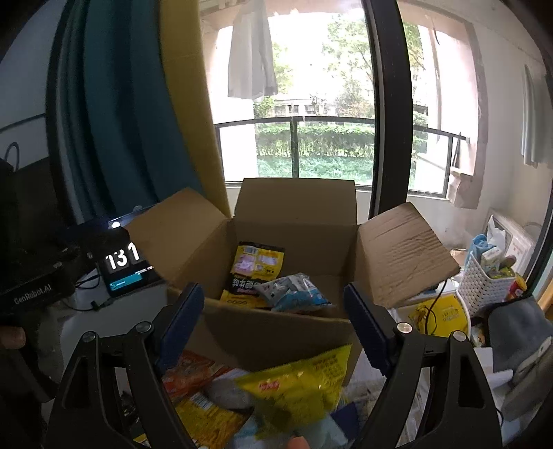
Q1. Please estimate how far pixel (208, 181) lies from pixel (142, 221).
[A] 19.1 cm
[B] 28.9 cm
A1. A

Q2. I want to know how far pixel (208, 181) is from the camera.
[A] 44.9 cm
[B] 9.6 cm
[C] 20.7 cm
A2. A

Q3. From where this photo was taken, how far away is pixel (148, 214)?
[A] 18.8 cm
[B] 11.4 cm
[C] 31.2 cm
[D] 51.7 cm
A3. C

Q4. Along the viewing direction, how far away is pixel (142, 221)?
[A] 59.5 cm
[B] 14.7 cm
[C] 7.3 cm
[D] 29.5 cm
A4. D

Q5. Determine the distance from pixel (148, 214) to pixel (261, 169).
[A] 308.2 cm
[B] 544.6 cm
[C] 962.3 cm
[D] 174.4 cm
A5. D

Q6. In this picture, how far from the camera is pixel (176, 200)?
[A] 37.6 cm
[B] 143.7 cm
[C] 91.9 cm
[D] 58.8 cm
A6. A

Q7. What's the camera's distance to pixel (238, 271)?
[A] 43.4 cm
[B] 21.0 cm
A7. A

